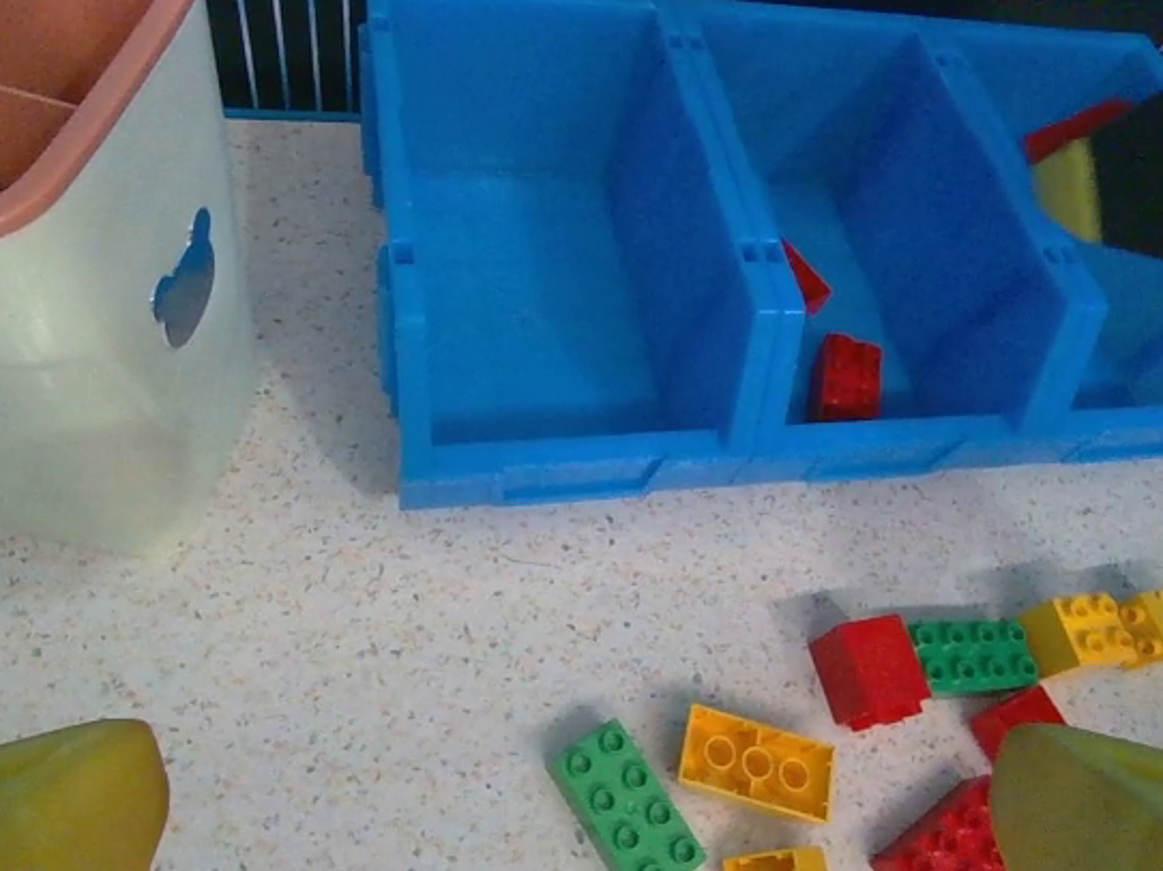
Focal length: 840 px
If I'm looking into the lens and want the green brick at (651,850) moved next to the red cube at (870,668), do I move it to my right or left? Left.
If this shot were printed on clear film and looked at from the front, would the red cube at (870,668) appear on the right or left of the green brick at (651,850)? Right.
